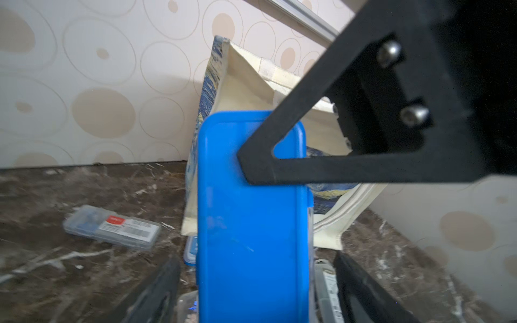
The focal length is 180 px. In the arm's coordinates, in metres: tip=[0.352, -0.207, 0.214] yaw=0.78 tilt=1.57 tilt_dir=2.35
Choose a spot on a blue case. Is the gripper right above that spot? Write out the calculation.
Blue case: pixel (252, 261)
Where the gripper would land: (256, 263)
Gap right in the picture ~ -0.008 m
Gap up in the picture ~ -0.011 m
Picture right, in the arm's axes = (cos(yaw), sin(yaw)) = (cos(0.78), sin(0.78)) = (0.711, 0.703)
Picture up, in the arm's axes = (-sin(yaw), cos(yaw)) = (-0.703, 0.711)
Move = gap right * picture right + gap up * picture up = -0.008 * (0.711, 0.703) + (-0.011) * (-0.703, 0.711) = (0.002, -0.013) m
Target = tip + move = (0.352, -0.207) + (0.002, -0.013) = (0.354, -0.220) m
Distance to move = sqrt(0.002**2 + (-0.013)**2) = 0.013 m
Lined up (within 0.02 m)? 0.013 < 0.02, so yes
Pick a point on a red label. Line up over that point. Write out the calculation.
Red label: pixel (114, 220)
Where the gripper would land: (256, 263)
Gap right in the picture ~ -0.177 m
Gap up in the picture ~ 0.157 m
Picture right, in the arm's axes = (cos(yaw), sin(yaw)) = (cos(0.78), sin(0.78)) = (0.711, 0.703)
Picture up, in the arm's axes = (-sin(yaw), cos(yaw)) = (-0.703, 0.711)
Move = gap right * picture right + gap up * picture up = -0.177 * (0.711, 0.703) + 0.157 * (-0.703, 0.711) = (-0.236, -0.013) m
Target = tip + move = (0.352, -0.207) + (-0.236, -0.013) = (0.116, -0.220) m
Distance to move = sqrt((-0.236)**2 + (-0.013)**2) = 0.236 m
Lined up already (within 0.02 m)? 0.236 >= 0.02, so no
